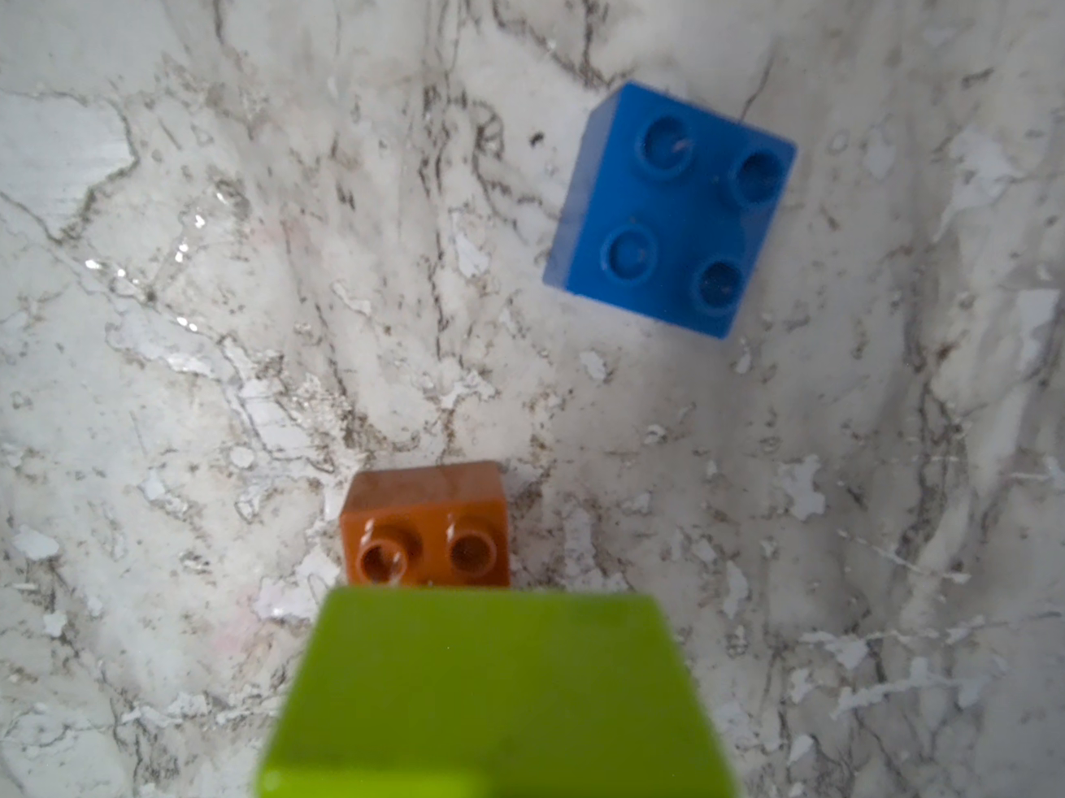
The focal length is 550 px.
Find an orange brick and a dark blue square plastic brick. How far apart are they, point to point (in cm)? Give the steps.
Orange brick: pixel (425, 522), depth ≈ 10.1 cm
Dark blue square plastic brick: pixel (680, 176), depth ≈ 8.9 cm
Offset across the image ≈ 6.9 cm
Depth offset = 10.1 − 8.9 = 1.2 cm
Total distance = √(offset across the image² + depth offset²) = √(6.9² + 1.2²) = 7.0 cm
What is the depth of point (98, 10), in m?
0.094
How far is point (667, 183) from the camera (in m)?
0.089
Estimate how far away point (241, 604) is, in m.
0.125
